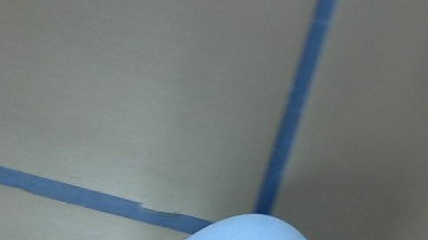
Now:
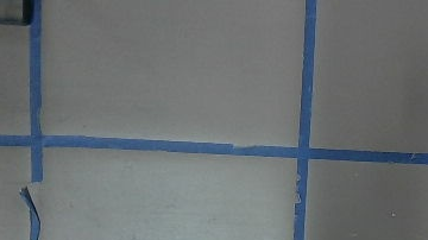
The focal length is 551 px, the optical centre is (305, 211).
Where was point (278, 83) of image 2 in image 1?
[236, 123]
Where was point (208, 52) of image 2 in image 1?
[129, 47]
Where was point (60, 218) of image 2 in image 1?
out of view
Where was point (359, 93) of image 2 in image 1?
[362, 167]
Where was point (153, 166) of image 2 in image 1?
[4, 211]
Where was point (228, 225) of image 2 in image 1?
out of view
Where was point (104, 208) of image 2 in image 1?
out of view
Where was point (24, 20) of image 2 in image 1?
out of view
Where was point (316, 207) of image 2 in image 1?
out of view
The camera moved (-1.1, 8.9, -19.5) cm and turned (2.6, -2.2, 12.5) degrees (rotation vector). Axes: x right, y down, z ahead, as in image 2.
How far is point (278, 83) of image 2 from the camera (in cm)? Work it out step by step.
Match in image 1: (236, 123)
Lens distortion: small
Without the rotation = (236, 123) rotated by (-2.6, 2.2, -12.5) degrees = (243, 163)
Parallax in y = 163 - 83 = 80 px
Pixels from centre = 163 - 211 = -48 px
Depth = (focal length * move down - pixels from centre * move ahead) / parallax = (551 * 8.9 - (-48) * (-19.5)) / 80 = (4903.9 - 936) / 80 = 3967.9 / 80 = 49.6 cm
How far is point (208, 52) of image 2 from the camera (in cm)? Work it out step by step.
Match in image 1: (129, 47)
Lens distortion: small
Without the rotation = (129, 47) rotated by (-2.6, 2.2, -12.5) degrees = (126, 114)
Parallax in x = 126 - 208 = -82 px
Pixels from centre = 126 - 305 = -179 px
Depth = (focal length * move right - pixels from centre * move ahead) / parallax = (551 * (-1.1) - (-179) * (-19.5)) / (-82) = (-606.1 - 3490.5) / (-82) = -4096.6 / (-82) = 50.0 cm
